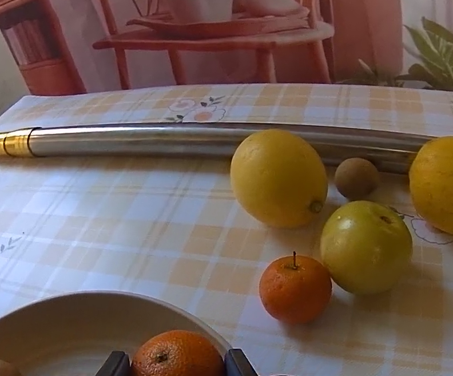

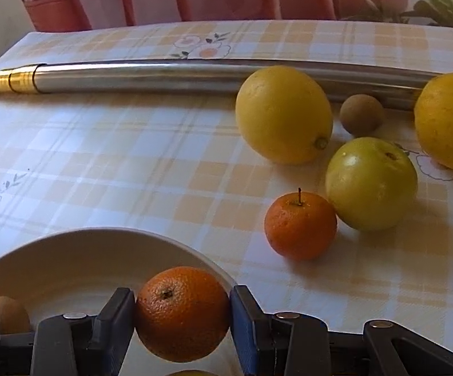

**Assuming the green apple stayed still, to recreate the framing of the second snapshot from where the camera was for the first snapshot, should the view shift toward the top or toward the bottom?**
toward the bottom

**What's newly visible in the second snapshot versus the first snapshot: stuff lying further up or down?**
down

